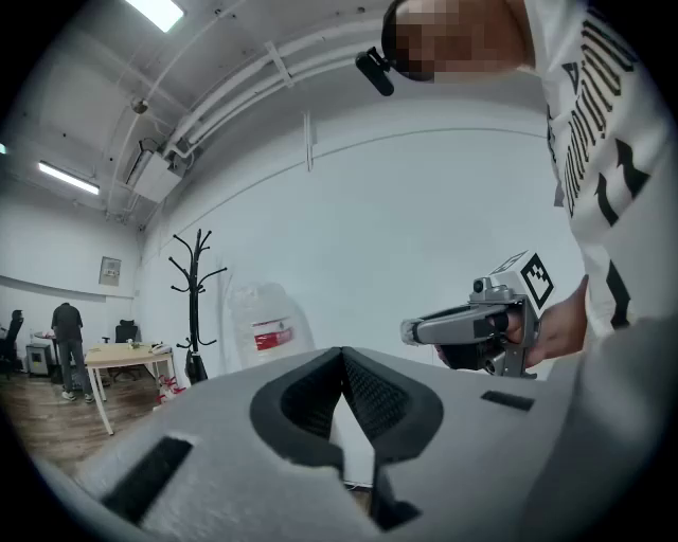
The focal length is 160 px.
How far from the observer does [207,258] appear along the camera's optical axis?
111.9 cm

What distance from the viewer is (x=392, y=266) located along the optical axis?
689 millimetres

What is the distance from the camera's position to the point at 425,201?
27.10 inches

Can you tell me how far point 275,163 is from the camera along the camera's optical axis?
1.051m

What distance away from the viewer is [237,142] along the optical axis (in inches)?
55.32

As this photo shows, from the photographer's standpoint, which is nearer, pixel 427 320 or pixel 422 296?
pixel 427 320

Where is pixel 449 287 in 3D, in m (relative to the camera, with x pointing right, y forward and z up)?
(0.466, 0.601, -0.072)

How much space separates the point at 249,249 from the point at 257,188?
1.599ft

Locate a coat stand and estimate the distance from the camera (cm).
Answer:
(195, 292), 77.3 cm

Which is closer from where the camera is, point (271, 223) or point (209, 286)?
point (271, 223)

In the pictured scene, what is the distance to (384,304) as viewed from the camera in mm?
672

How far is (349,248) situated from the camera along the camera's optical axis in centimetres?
76.2

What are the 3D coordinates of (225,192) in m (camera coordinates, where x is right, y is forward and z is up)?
(-1.074, 1.219, 0.736)

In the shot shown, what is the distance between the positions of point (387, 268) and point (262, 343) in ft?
1.954

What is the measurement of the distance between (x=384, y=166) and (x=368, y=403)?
3.257 feet

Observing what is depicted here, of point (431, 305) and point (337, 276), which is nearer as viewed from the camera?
point (431, 305)

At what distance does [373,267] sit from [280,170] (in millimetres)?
969

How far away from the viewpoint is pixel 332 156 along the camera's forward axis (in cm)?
90.1
